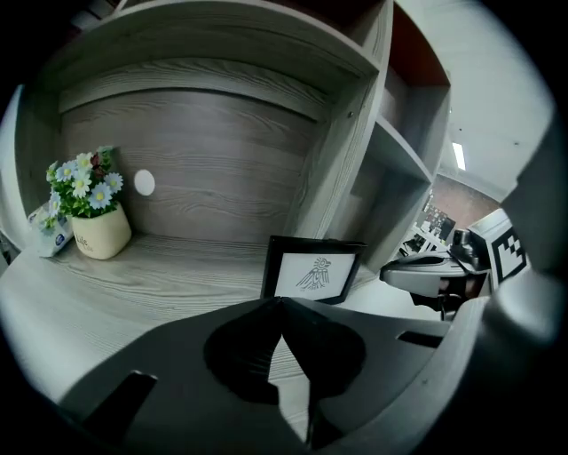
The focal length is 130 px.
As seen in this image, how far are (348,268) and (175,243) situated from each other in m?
0.32

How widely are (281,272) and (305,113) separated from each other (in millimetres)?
258

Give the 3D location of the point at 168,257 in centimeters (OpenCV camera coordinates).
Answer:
(-20.9, 5.4, 19.4)

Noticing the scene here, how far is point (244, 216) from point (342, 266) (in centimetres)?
20.1

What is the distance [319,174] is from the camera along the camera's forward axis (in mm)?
191

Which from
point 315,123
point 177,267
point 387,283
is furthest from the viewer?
point 315,123

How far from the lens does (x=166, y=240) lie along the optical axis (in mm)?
225

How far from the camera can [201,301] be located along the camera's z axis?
154 millimetres

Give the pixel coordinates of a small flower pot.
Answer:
(96, 235)

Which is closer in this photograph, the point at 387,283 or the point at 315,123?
the point at 387,283

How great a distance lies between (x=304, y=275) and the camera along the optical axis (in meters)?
0.17

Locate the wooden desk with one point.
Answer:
(161, 276)

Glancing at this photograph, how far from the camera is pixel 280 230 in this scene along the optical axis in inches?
11.95

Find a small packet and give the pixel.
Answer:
(49,230)

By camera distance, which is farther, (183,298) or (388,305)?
(388,305)

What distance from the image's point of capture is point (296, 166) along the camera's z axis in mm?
244

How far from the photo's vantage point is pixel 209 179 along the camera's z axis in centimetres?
21.3

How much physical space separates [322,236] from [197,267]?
21.0 centimetres

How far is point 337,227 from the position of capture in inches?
14.10

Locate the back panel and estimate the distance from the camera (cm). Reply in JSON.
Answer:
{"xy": [214, 161], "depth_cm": 20.1}

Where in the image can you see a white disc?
(144, 184)

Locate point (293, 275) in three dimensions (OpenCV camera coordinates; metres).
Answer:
(0.012, 0.061, 0.164)
